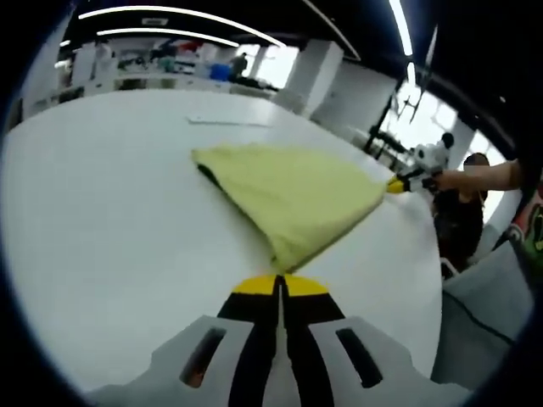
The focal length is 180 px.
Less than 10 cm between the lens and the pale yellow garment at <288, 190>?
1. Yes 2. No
2. No
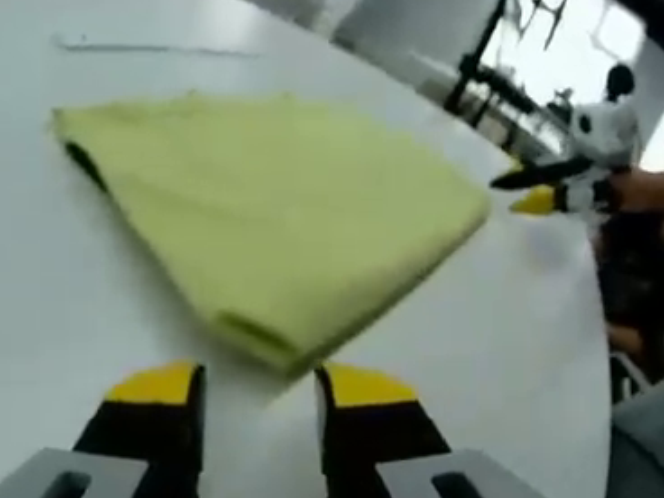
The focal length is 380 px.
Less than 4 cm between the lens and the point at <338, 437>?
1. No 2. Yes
1. No
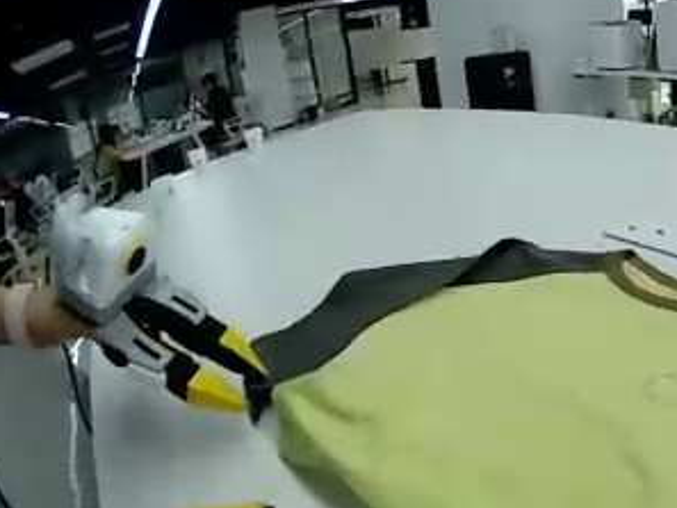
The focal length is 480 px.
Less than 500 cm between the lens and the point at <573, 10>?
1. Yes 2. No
1. Yes
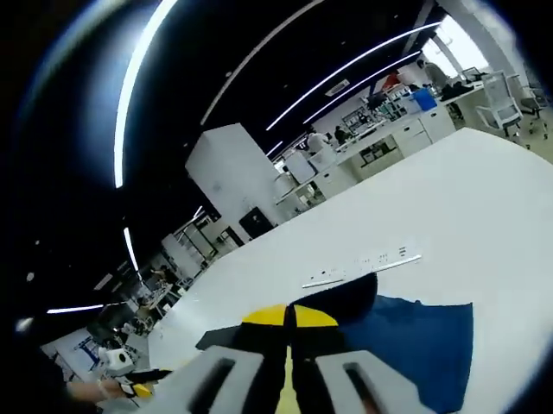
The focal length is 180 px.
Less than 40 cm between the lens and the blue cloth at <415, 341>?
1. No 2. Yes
2. Yes
